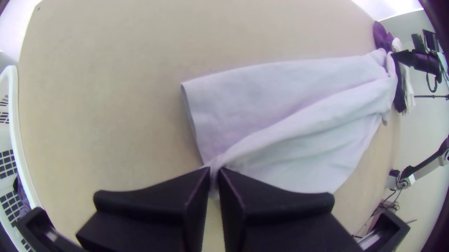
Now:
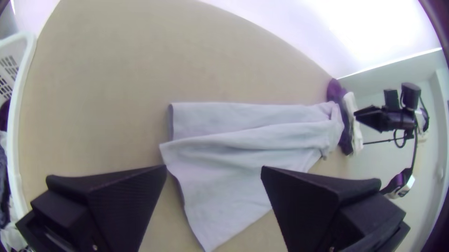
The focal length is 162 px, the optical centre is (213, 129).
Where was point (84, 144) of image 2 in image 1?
[88, 166]
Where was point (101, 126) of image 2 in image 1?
[99, 140]
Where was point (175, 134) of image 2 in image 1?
[198, 128]
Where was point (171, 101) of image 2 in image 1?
[183, 80]
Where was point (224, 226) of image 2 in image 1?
hidden
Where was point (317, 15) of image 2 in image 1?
out of view
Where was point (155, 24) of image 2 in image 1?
out of view
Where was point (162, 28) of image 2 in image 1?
out of view
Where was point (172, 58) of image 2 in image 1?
[173, 18]
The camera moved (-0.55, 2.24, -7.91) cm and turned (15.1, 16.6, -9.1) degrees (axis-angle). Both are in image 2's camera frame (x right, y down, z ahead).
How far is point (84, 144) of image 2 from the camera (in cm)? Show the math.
Same point in image 1: (88, 166)
Lens distortion: too large to triangulate
Estimated depth: about 15.2 cm
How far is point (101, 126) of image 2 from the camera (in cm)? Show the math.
Same point in image 1: (99, 140)
Lens distortion: too large to triangulate
Estimated depth: about 16.6 cm
